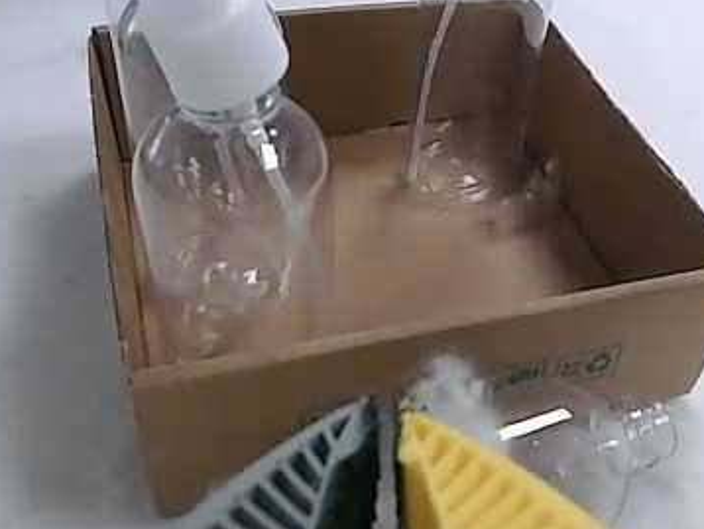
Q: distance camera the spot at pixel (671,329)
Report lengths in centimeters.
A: The spot at pixel (671,329) sits about 22.4 centimeters away.
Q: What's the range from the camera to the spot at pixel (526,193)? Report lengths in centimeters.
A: Around 30.6 centimeters.
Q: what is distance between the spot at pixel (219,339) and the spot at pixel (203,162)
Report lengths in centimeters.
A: Just about 4.9 centimeters.
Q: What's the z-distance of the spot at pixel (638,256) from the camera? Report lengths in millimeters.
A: Approximately 258 millimeters.
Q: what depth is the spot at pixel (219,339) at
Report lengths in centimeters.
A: 20.6 centimeters.
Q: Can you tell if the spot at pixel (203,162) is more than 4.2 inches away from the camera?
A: Yes
